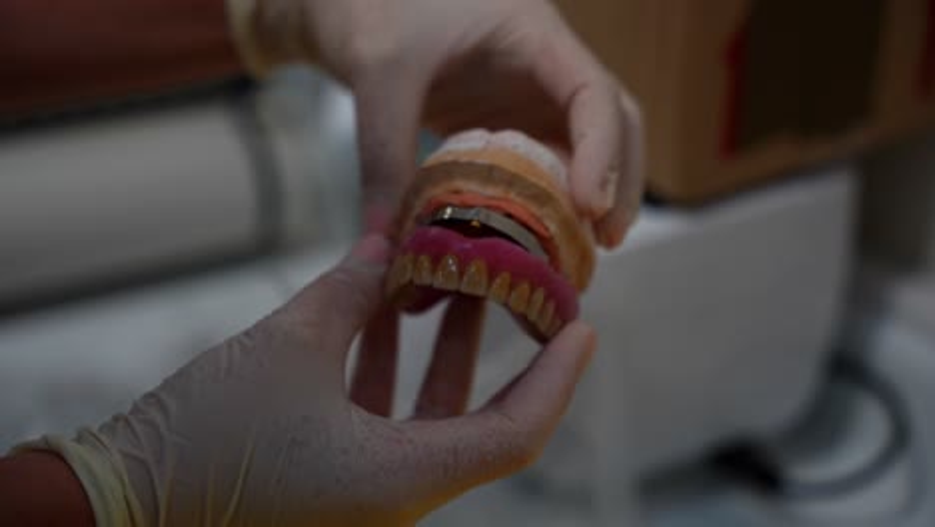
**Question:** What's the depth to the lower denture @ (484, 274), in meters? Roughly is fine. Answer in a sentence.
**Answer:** In this image, the depth of the lower denture @ (484, 274) is roughly 0.48 meters.

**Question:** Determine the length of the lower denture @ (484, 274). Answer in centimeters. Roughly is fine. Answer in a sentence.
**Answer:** At full length, the lower denture @ (484, 274) measures close to 6 centimeters.

